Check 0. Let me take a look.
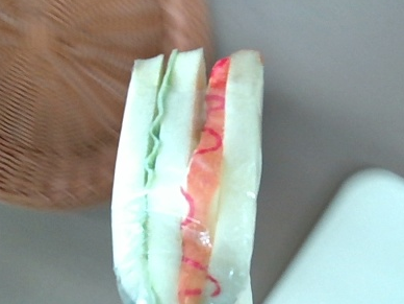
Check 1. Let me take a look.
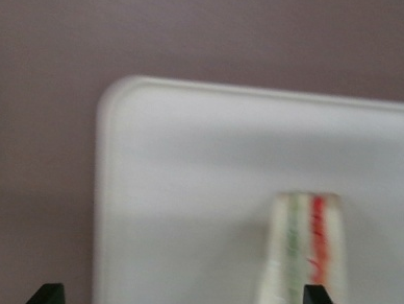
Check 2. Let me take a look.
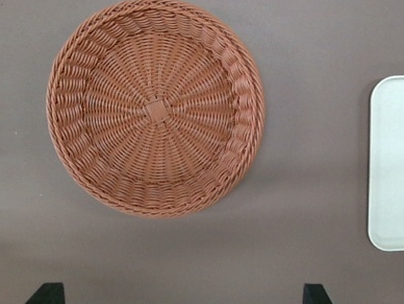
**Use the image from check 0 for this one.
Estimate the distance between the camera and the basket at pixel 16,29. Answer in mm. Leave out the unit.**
362

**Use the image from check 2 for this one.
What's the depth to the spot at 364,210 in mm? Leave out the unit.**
607

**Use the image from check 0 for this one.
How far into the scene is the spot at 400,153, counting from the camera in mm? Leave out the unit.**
368

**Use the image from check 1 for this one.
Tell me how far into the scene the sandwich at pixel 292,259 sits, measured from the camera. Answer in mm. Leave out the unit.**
290

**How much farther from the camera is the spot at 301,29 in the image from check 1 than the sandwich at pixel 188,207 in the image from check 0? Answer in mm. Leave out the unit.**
176

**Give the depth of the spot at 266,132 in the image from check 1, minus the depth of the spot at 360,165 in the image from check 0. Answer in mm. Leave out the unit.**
-64

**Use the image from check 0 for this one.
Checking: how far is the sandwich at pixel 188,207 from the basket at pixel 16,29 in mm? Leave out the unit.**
317

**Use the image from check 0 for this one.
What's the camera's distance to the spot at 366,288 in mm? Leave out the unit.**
417

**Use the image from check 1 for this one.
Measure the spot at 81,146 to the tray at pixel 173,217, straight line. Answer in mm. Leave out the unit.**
93

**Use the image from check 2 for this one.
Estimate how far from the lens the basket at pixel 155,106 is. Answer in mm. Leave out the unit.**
589

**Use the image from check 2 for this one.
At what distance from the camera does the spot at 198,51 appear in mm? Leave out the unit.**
571

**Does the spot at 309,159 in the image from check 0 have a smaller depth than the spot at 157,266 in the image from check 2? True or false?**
true

